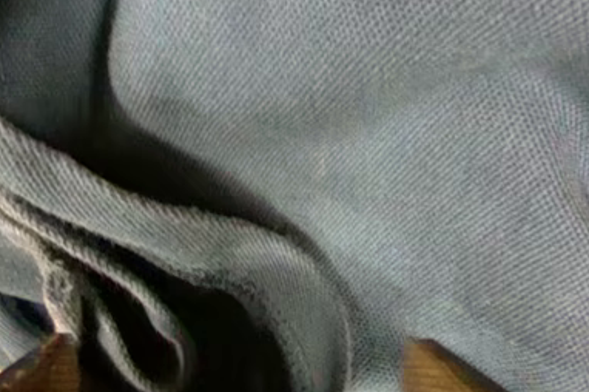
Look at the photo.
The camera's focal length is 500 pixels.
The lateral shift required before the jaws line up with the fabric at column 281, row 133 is 6 mm right.
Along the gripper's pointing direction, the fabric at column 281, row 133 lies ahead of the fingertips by 29 mm.
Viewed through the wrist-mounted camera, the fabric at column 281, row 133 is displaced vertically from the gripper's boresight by 35 mm up.
